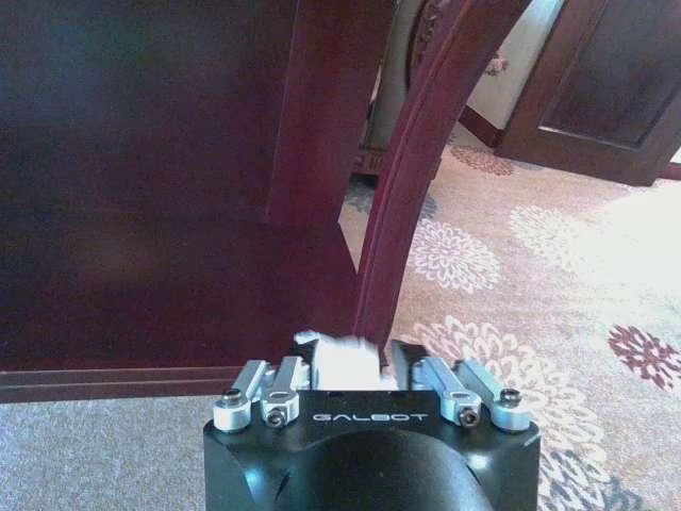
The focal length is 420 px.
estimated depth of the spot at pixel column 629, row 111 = 1734mm
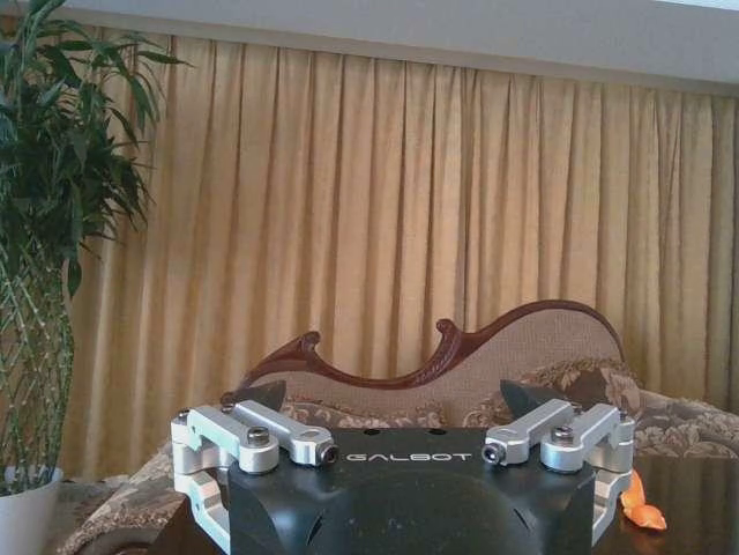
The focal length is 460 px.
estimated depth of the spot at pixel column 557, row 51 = 2193mm
